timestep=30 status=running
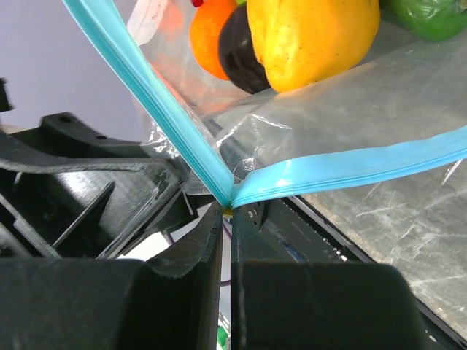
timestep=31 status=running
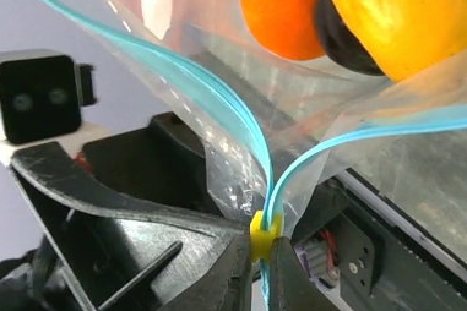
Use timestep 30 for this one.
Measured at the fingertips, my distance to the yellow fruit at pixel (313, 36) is 0.106 metres.
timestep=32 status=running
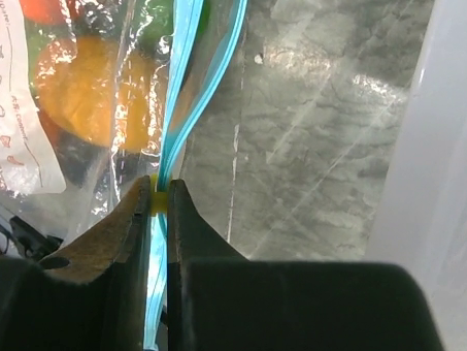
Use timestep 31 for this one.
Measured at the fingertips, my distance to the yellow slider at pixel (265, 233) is 0.005 metres.
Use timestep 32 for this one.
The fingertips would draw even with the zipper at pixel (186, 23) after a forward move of 0.022 metres.
